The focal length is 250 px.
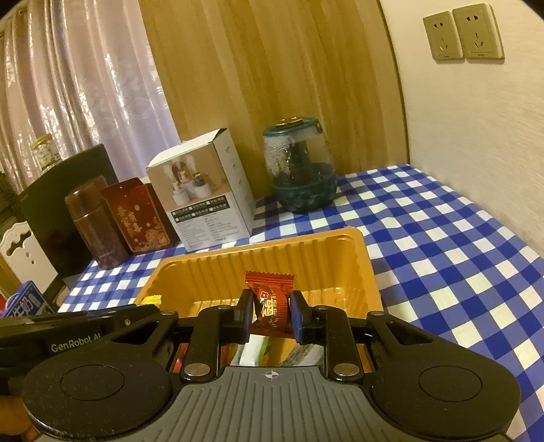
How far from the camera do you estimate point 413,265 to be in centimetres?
28.7

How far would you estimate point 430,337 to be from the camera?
0.211ft

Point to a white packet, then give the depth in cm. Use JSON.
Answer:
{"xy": [252, 354], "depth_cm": 22.2}

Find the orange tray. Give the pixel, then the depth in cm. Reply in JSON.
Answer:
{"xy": [258, 252], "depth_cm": 30.0}

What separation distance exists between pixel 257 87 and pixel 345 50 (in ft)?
0.683

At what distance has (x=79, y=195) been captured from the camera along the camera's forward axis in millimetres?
421

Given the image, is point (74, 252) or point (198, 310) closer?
point (198, 310)

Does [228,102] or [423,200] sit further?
[228,102]

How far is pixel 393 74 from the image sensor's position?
17.29 inches

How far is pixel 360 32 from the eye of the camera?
0.389m

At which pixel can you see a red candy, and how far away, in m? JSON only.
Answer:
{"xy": [270, 299], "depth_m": 0.135}

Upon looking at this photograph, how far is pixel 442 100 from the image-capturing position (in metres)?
0.340

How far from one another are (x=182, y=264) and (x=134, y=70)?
136.7 centimetres

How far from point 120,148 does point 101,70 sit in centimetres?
52.3

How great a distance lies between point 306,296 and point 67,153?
170.6 centimetres

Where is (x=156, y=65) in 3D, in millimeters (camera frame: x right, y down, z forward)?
(-240, -354, 400)

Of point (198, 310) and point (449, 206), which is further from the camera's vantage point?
point (449, 206)

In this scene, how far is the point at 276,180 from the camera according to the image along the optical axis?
0.447 m

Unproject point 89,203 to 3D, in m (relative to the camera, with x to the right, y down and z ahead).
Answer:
(-0.388, -0.067, 0.437)

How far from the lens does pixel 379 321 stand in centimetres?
8.1
